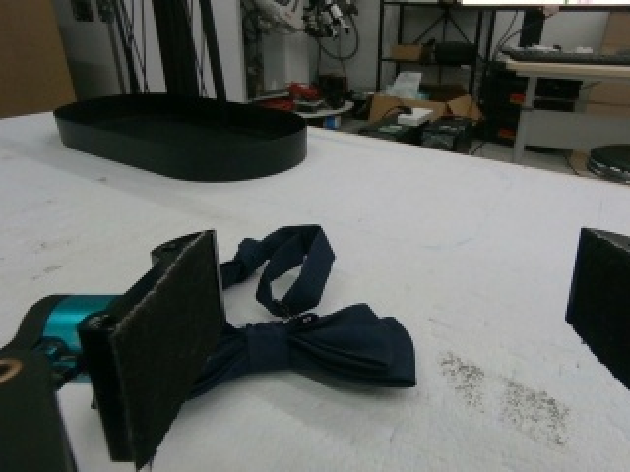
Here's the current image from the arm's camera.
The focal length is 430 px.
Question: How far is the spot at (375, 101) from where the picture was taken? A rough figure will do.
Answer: 262 cm

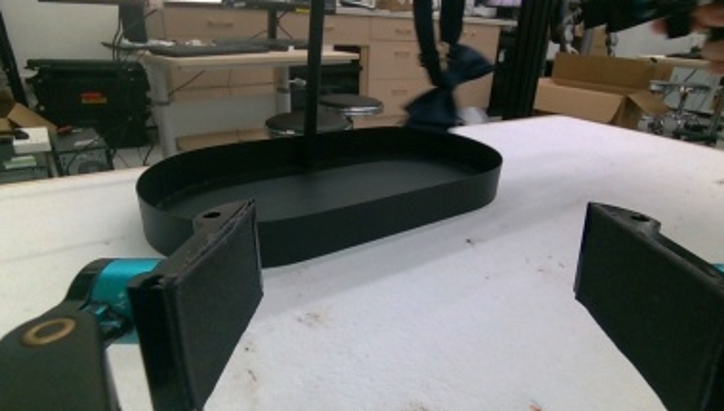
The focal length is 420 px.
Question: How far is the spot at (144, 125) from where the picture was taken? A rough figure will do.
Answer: 251 cm

